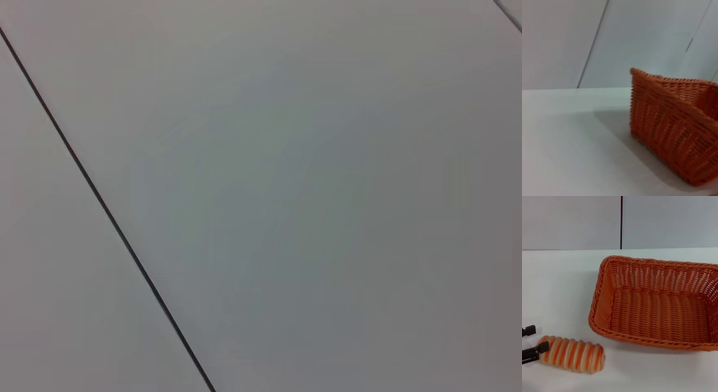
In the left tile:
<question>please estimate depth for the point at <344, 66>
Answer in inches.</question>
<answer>Looks like 18.0 inches.</answer>
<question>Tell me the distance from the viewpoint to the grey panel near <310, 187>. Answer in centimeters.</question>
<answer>The depth is 42.1 centimeters.</answer>
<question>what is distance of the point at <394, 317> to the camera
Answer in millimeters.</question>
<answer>Around 392 millimeters.</answer>
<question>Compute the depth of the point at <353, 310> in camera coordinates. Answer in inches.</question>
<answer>The depth is 15.5 inches.</answer>
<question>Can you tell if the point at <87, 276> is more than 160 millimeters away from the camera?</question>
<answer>yes</answer>
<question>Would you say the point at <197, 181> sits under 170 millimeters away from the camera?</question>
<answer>no</answer>
